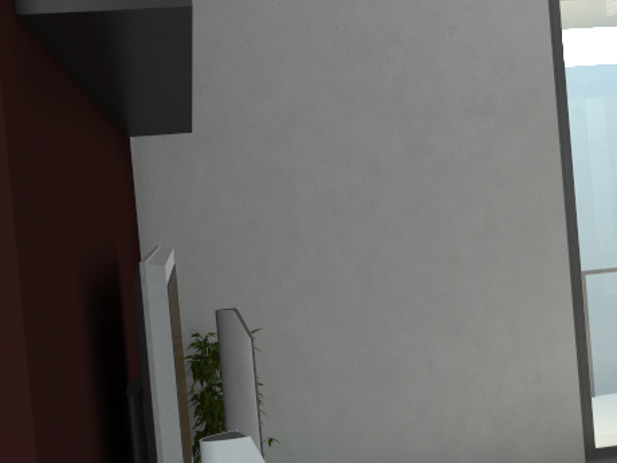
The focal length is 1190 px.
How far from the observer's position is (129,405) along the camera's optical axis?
3.53 metres

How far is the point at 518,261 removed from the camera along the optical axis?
634 cm

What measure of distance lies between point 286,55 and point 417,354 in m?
1.71

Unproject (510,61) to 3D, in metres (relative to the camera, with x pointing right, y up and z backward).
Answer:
(1.08, 0.92, -6.32)

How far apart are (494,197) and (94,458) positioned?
3843 mm

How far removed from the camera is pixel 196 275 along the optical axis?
6185mm

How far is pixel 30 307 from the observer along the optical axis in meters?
2.02

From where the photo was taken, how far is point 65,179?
9.06 ft

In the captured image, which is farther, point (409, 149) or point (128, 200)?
point (409, 149)

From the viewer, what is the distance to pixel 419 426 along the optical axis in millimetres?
6307

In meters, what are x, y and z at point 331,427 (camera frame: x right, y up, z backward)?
(0.13, -1.02, -6.26)

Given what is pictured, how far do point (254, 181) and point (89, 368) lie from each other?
3.34 m

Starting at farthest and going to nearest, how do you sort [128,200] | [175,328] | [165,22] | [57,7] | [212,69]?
[212,69] > [128,200] > [175,328] > [165,22] > [57,7]

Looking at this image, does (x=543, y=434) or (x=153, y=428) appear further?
(x=543, y=434)

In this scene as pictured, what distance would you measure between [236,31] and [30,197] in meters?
4.16

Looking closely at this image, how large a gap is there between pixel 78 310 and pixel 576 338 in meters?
4.22

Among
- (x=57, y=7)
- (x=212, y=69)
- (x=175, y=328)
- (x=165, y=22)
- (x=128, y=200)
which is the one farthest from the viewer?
(x=212, y=69)

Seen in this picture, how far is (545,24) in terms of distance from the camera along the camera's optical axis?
20.8ft

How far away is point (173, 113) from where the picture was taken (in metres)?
4.55

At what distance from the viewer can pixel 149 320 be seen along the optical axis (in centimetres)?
300

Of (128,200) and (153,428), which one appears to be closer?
(153,428)

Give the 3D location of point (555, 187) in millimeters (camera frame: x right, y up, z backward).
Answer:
(1340, 241, -6356)

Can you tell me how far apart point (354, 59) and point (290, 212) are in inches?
34.2
